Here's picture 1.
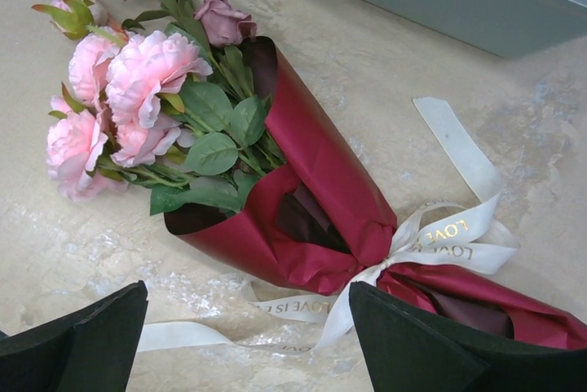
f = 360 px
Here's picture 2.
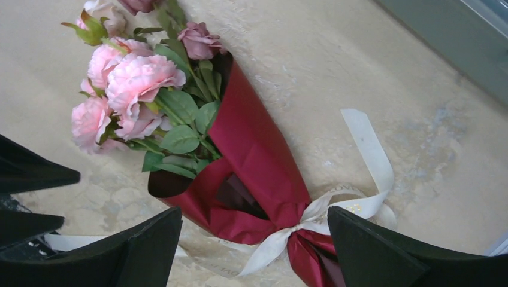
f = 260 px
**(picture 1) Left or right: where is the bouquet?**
Left

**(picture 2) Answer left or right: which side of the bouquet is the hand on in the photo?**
Right

